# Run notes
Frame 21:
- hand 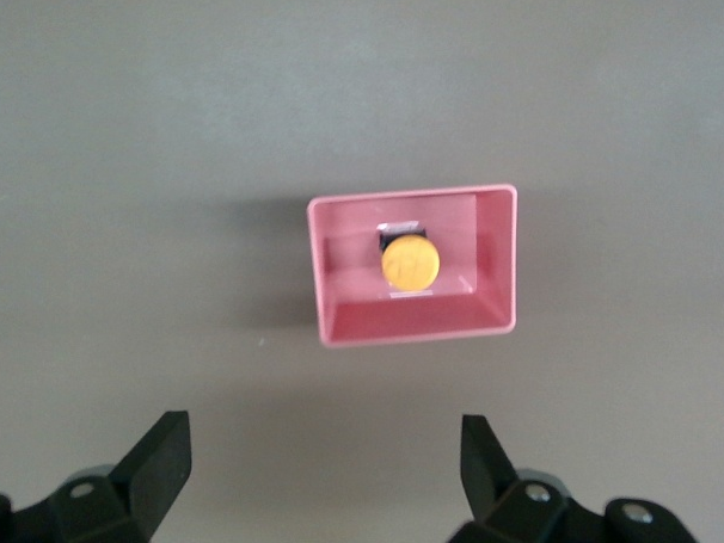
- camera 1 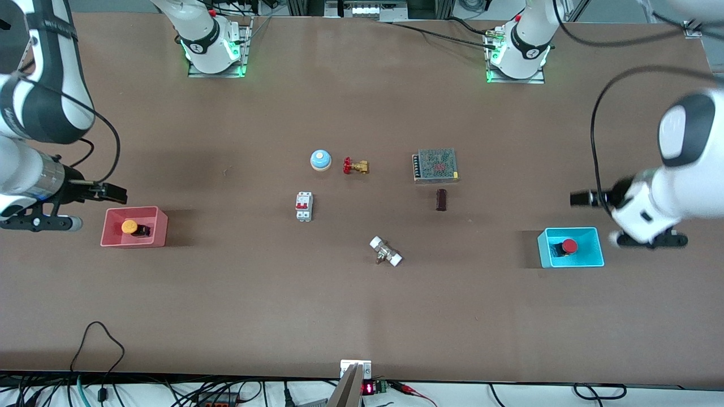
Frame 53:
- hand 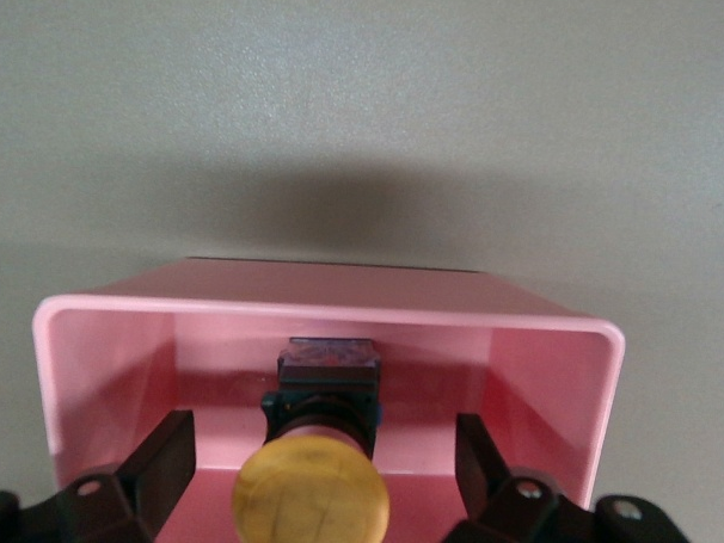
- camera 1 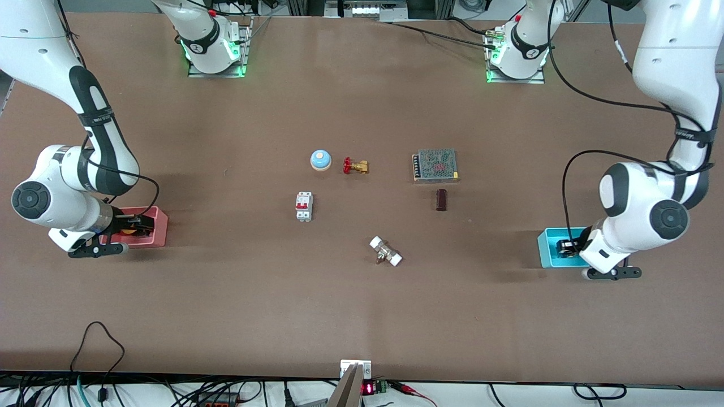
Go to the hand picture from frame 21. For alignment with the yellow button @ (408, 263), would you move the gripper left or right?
Easy: right.
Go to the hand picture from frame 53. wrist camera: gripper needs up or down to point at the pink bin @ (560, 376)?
Head up to aim at the pink bin @ (560, 376).
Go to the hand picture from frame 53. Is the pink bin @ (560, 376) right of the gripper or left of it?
For the pink bin @ (560, 376), it's right.
